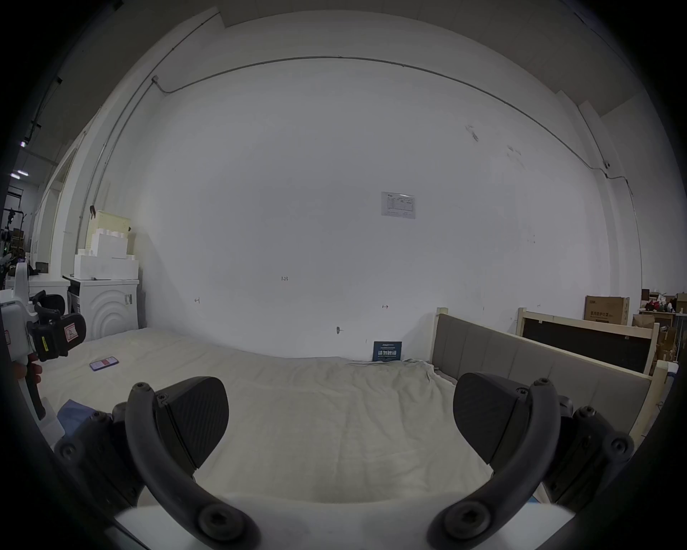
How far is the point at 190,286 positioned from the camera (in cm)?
115.9

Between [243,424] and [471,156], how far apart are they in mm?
2105

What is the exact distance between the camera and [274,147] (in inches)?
47.01

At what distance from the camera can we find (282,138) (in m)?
1.197

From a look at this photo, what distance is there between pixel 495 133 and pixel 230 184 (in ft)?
7.710

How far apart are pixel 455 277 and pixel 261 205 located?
134.9 cm

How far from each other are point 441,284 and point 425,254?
0.723ft

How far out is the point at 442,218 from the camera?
1225 mm

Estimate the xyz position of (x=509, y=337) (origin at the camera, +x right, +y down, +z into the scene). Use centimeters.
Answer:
(56.7, 21.1, 52.4)

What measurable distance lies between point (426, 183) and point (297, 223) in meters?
0.905

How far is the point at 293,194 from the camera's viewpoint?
1194 mm

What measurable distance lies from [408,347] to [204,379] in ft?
4.221

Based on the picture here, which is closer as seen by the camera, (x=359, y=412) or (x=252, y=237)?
(x=359, y=412)

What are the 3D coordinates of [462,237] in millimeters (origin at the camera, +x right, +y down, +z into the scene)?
(814, -262, 1226)

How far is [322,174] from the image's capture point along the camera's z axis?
1203 millimetres

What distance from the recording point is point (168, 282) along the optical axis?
45.43 inches

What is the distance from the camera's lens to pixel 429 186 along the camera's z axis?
122.7 cm

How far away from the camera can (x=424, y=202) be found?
48.16 inches

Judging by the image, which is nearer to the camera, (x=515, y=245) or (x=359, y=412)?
(x=359, y=412)

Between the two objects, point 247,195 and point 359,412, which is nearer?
point 359,412

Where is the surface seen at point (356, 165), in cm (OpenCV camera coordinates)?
(8.5, -72.5, 121.2)
